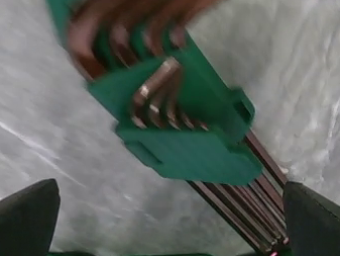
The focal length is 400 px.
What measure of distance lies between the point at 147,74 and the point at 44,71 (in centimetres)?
4.7

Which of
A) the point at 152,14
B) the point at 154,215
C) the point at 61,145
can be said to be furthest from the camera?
the point at 154,215

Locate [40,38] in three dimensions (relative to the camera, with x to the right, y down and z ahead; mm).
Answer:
(-49, -34, 153)

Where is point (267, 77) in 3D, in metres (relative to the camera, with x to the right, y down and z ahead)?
(0.039, -0.020, 0.160)

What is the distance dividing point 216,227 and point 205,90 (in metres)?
0.102

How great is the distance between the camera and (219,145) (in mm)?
137

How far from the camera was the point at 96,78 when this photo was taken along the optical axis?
14.8cm

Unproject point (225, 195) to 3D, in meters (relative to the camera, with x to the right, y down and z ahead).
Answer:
(0.028, 0.034, 0.197)

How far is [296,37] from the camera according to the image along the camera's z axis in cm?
14.8

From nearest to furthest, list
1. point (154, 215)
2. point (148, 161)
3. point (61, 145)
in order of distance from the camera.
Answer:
1. point (148, 161)
2. point (61, 145)
3. point (154, 215)

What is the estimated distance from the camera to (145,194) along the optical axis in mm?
209

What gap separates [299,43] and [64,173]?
0.416 ft

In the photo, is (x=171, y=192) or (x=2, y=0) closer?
(x=2, y=0)

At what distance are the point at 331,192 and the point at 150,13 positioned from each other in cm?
13.4

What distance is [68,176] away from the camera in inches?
7.96

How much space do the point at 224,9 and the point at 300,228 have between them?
79mm

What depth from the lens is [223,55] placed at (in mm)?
154

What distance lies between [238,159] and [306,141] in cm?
5.7

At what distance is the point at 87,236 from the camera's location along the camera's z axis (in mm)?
235

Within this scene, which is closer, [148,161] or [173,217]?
[148,161]

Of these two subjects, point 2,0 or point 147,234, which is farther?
point 147,234

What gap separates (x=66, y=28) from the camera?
0.464 ft

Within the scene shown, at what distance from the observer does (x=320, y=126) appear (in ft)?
0.572
